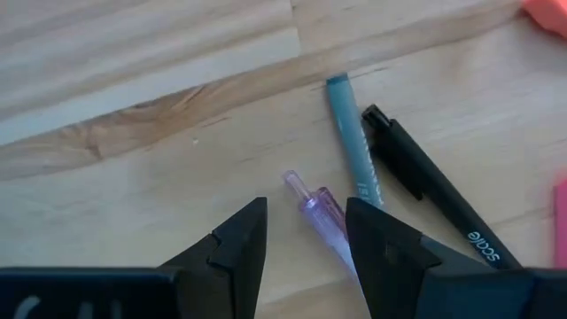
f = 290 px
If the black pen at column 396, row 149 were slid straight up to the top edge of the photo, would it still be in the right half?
Yes
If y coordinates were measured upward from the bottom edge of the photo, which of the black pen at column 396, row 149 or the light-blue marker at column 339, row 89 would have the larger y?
The light-blue marker
